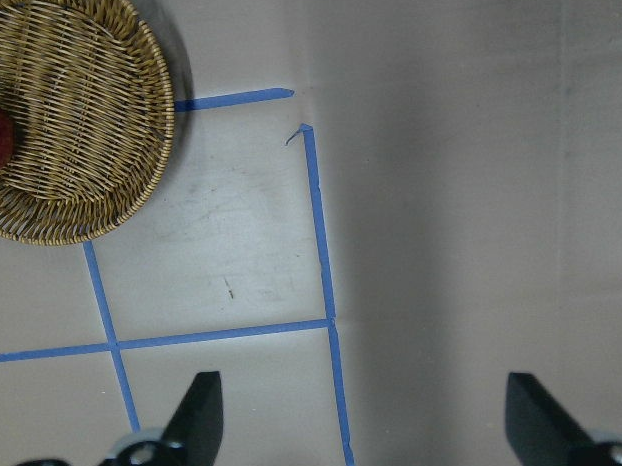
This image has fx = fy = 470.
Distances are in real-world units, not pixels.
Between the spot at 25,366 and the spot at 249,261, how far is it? Approximately 28.5 centimetres
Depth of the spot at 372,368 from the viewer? Approximately 51.4 centimetres
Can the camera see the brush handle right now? No
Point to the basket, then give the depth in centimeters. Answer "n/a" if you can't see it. 82,122, 43.9 centimetres
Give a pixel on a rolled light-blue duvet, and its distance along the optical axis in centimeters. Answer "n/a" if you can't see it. n/a
